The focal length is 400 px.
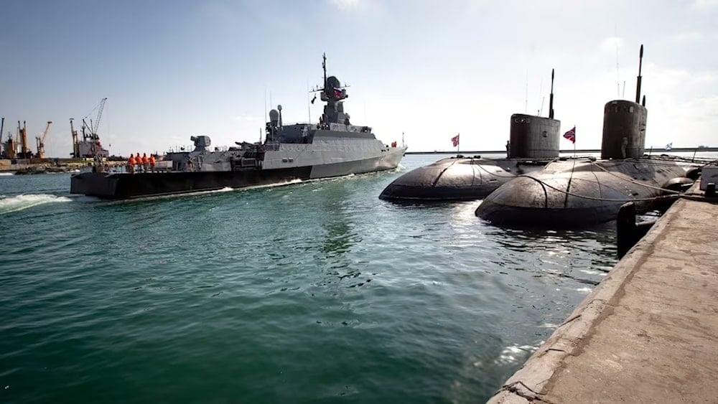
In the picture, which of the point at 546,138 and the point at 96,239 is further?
the point at 546,138

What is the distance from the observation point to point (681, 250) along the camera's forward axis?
659 cm

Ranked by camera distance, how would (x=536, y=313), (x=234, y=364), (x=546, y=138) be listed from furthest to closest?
(x=546, y=138)
(x=536, y=313)
(x=234, y=364)

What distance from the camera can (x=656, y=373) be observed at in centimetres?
307

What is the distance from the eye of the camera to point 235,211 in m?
21.1

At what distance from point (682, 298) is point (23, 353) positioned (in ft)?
29.9

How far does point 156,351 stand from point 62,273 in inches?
250

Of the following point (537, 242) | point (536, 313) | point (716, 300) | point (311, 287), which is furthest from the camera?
point (537, 242)

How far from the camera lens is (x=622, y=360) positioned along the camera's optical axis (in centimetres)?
325

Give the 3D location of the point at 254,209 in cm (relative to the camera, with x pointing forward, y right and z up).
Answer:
(2172, -571, -39)

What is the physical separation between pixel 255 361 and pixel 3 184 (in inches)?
2315

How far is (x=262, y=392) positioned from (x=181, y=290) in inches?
187

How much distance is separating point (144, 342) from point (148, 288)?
2956 mm

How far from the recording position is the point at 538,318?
22.4 feet

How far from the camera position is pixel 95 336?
21.7 feet

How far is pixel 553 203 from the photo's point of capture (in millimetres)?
14477

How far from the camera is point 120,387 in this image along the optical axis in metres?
5.15

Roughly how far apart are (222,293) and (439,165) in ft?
61.6

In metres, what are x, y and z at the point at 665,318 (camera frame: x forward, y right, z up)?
(4.07, 3.15, -1.19)

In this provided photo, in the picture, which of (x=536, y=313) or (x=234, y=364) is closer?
(x=234, y=364)

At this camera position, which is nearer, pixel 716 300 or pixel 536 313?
pixel 716 300

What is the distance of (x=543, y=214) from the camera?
1420cm

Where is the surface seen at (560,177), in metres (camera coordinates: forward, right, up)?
(16.47, 8.35, 1.01)
